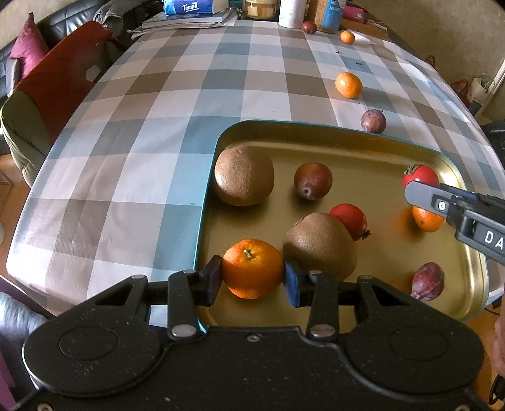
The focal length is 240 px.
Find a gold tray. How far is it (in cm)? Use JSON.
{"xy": [367, 164], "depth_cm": 25.4}
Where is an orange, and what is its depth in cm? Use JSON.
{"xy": [251, 264], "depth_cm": 13.2}
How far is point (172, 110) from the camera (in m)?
0.286
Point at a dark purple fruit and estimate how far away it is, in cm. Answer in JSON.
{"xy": [372, 119], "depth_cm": 26.2}
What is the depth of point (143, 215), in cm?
21.0
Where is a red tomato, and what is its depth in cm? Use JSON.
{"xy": [421, 173], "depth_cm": 15.0}
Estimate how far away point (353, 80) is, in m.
0.296
